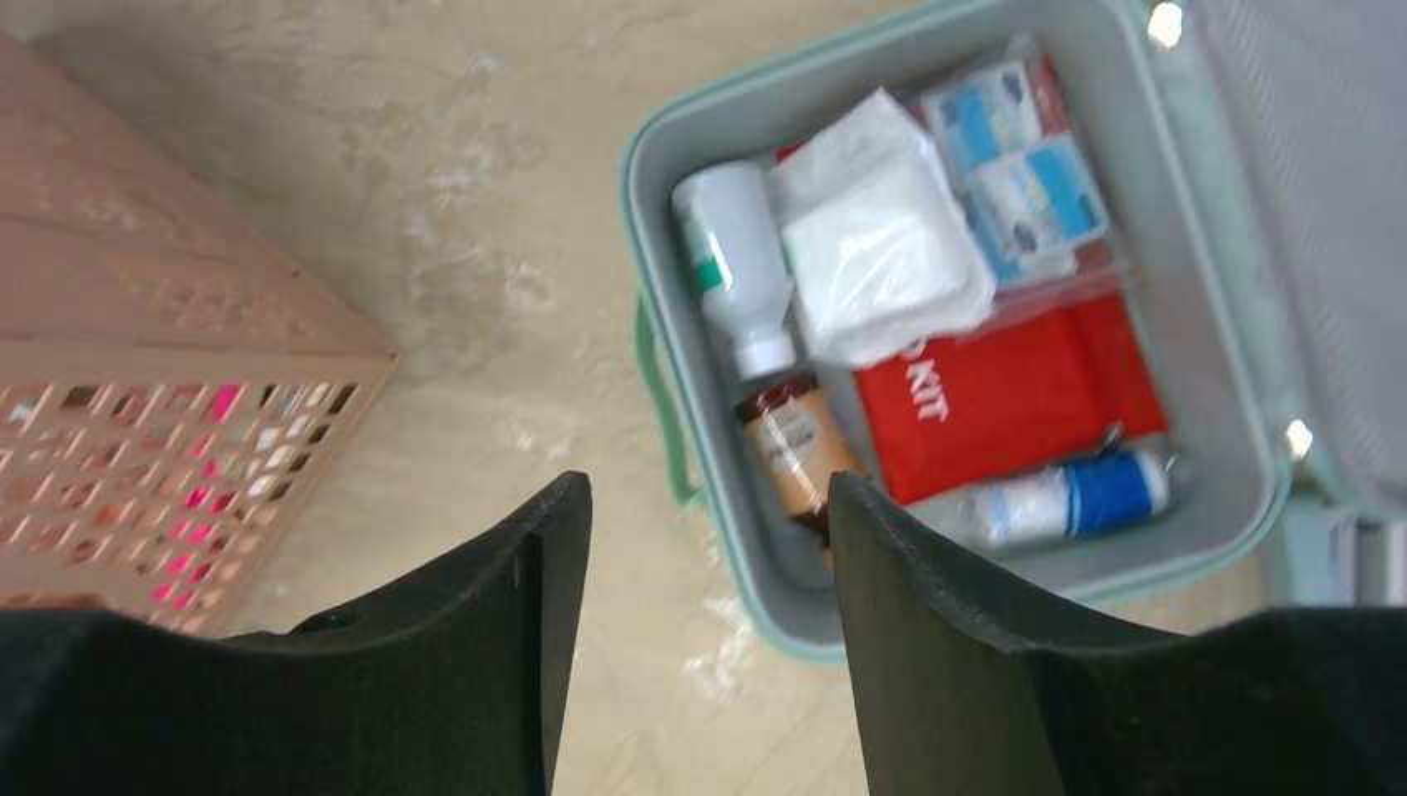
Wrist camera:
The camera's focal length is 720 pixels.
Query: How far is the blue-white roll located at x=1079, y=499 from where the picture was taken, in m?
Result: 0.330
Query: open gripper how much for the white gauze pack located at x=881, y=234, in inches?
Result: 3.2
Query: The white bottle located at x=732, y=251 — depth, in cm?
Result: 33.8
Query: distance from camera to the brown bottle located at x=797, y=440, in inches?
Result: 13.2
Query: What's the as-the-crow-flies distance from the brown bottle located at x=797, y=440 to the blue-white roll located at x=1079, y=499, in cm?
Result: 13.3
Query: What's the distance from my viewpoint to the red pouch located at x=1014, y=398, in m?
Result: 0.340
